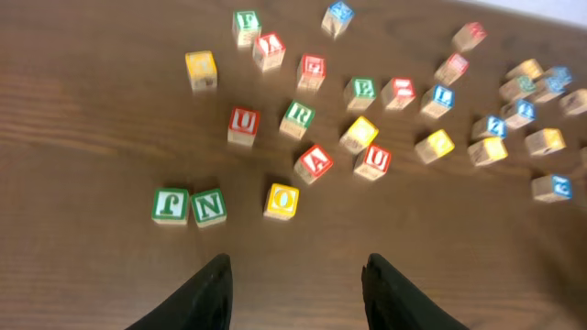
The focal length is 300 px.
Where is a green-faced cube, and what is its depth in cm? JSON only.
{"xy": [208, 206], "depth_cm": 29.0}
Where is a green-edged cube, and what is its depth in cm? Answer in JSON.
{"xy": [298, 117], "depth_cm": 34.7}
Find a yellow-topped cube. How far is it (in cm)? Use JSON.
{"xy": [361, 133], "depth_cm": 36.0}
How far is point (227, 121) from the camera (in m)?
0.36
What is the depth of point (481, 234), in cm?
39.1
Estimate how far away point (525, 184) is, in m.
0.44
